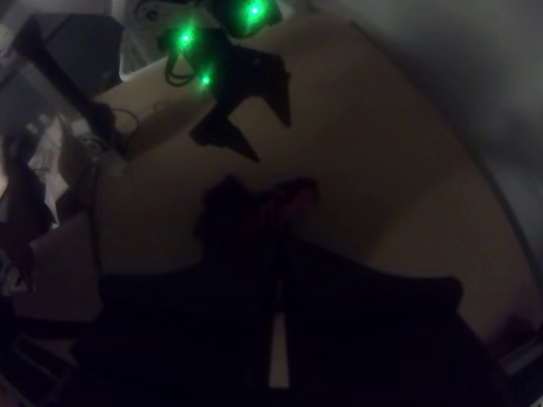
- Report the depth value at the t-shirt @ 282,207.
- 38.2 centimeters
- Report the depth value at point 259,179.
- 44.3 centimeters
- Report the depth value at point 461,142.
- 42.8 centimeters
- Report the depth value at point 302,166.
- 44.5 centimeters
